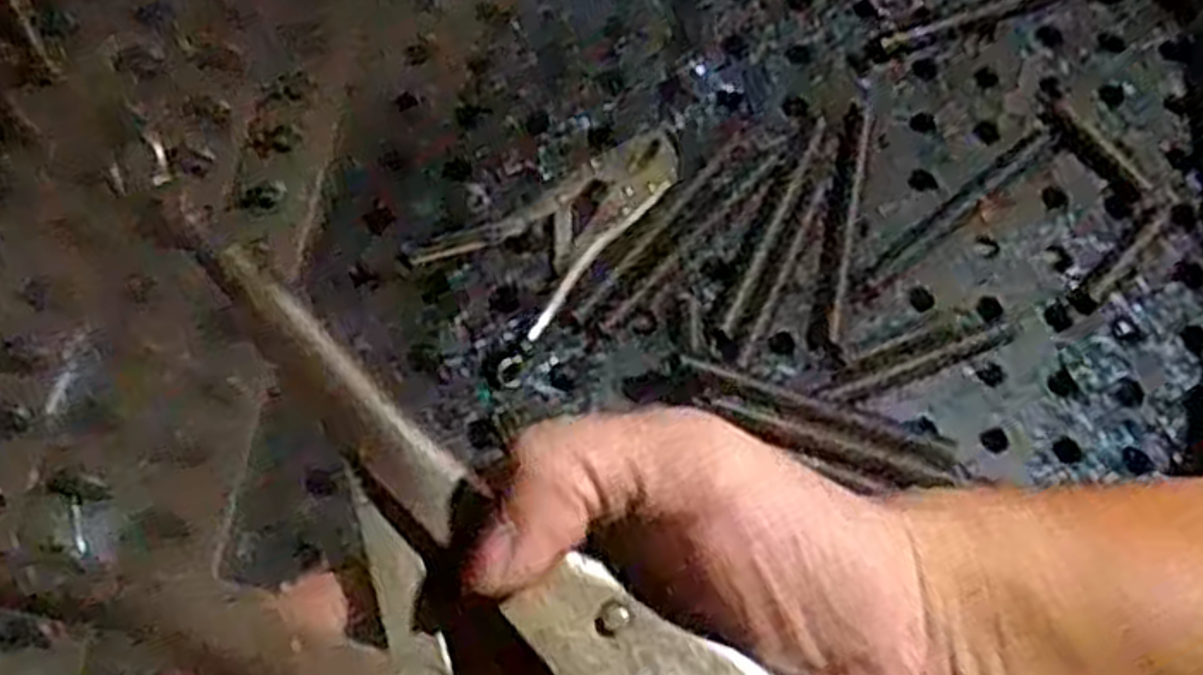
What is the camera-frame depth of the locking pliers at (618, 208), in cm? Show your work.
Edges: (411, 265), (670, 134)
True span parallel to the image plane: about 21.1 cm
Apparent span = sqrt((670 - 411)^2 + (265 - 134)^2) = 290 px
Focal length: about 1170 px
Distance from the camera = focal length * true span / apparent span = 1170 * 21.1 / 290 = 85.1 cm
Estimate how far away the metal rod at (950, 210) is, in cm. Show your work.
Edges: (863, 284), (1055, 133)
True span parallel to the image plane: about 18.8 cm
Apparent span = sqrt((1055 - 863)^2 + (284 - 133)^2) = 244 px
Distance from the camera = focal length * true span / apparent span = 1170 * 18.8 / 244 = 90.1 cm
